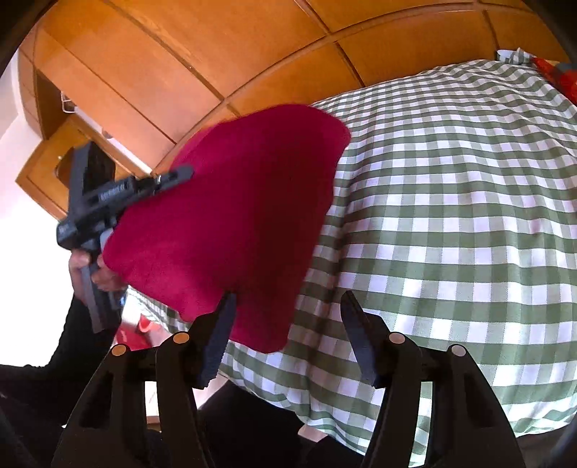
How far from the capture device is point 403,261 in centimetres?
16.3

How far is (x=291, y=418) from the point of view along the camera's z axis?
25.9cm

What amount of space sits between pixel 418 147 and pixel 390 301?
0.599ft

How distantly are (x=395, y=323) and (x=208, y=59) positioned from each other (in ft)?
2.337

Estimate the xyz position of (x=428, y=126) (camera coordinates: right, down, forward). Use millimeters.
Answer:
(177, -146, 214)

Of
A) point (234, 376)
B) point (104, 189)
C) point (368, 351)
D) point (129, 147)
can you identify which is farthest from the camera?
point (129, 147)

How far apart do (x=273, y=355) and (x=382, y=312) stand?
0.341ft

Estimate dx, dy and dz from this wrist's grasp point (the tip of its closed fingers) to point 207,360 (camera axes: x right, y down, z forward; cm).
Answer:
(-3.1, 0.8, -6.0)

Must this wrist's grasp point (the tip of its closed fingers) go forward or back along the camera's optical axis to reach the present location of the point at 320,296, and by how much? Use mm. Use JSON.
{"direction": "forward", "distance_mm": 68}

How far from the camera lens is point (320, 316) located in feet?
0.610

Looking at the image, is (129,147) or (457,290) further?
(129,147)

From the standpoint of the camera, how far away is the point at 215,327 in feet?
0.275

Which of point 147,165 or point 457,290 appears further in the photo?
point 147,165

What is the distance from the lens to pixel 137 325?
155.0cm

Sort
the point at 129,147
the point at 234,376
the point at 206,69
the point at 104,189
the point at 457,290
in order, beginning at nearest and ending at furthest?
the point at 457,290, the point at 104,189, the point at 234,376, the point at 206,69, the point at 129,147

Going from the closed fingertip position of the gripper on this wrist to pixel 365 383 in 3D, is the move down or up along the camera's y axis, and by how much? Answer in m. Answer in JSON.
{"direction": "down", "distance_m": 0.067}

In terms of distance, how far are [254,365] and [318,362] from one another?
0.216 feet

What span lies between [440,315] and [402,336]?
0.082 metres

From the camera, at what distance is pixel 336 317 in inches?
6.78

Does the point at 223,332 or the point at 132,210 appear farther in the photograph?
the point at 132,210

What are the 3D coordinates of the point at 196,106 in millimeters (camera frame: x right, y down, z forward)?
(-318, -460, 612)

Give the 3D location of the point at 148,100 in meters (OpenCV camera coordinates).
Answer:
(-0.540, -0.538, 0.600)

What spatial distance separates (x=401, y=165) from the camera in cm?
21.4

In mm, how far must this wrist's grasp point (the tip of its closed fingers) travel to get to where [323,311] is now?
69

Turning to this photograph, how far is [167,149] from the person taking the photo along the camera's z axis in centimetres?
85.8

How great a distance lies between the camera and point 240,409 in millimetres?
252

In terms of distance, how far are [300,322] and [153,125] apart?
38.46 inches
